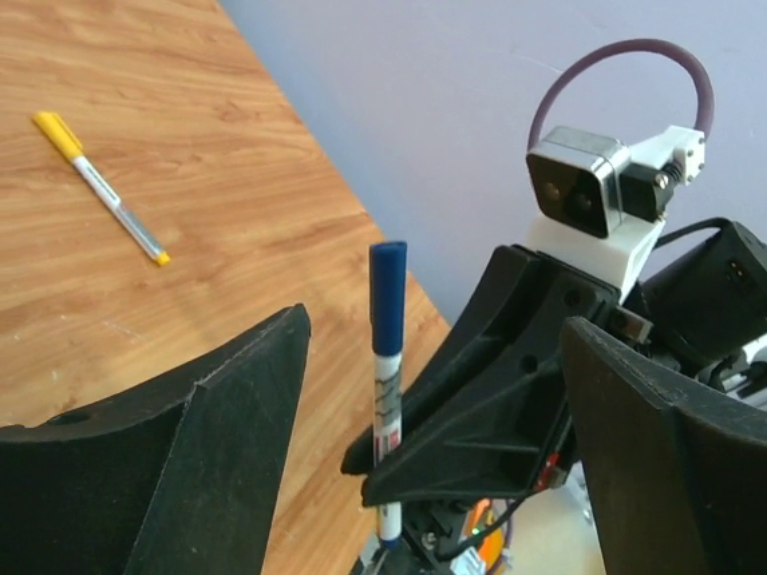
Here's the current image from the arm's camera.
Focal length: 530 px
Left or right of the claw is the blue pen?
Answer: left
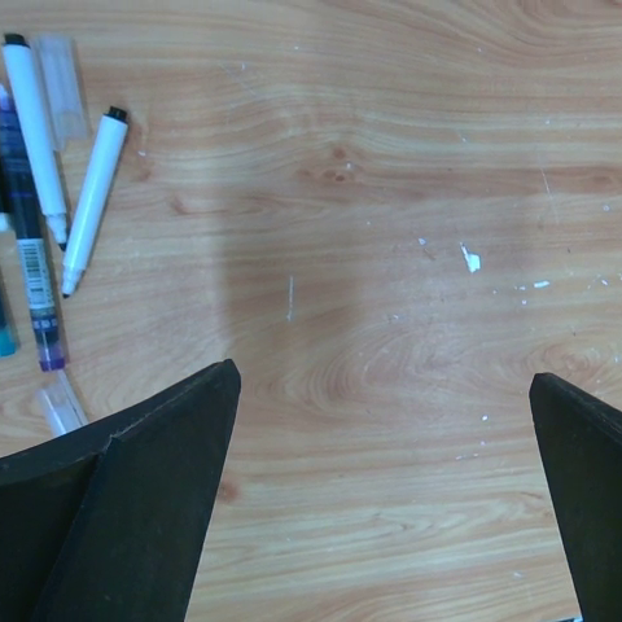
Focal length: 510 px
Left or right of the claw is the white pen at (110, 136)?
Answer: left
